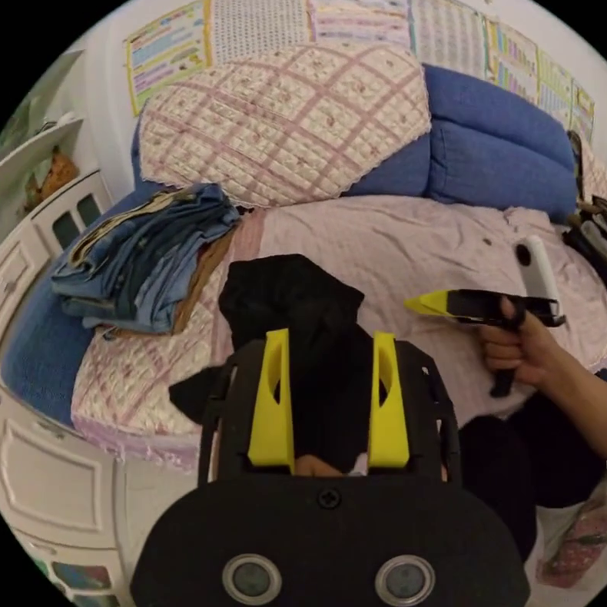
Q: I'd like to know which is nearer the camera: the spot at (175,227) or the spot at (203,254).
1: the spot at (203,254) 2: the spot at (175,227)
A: 2
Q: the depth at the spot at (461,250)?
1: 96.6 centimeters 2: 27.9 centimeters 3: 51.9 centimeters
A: 3
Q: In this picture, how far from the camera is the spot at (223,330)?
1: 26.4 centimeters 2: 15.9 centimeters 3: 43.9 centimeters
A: 3
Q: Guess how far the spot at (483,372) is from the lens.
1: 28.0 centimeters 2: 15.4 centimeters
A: 1
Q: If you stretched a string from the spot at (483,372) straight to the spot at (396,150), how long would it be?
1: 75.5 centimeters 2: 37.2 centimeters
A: 1
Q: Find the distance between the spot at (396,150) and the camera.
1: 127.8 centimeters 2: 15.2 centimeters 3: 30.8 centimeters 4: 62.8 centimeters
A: 4
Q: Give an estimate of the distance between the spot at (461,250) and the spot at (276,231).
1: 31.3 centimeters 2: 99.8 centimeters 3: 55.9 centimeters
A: 3
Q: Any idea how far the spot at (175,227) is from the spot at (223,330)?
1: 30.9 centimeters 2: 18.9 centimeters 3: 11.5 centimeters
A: 1
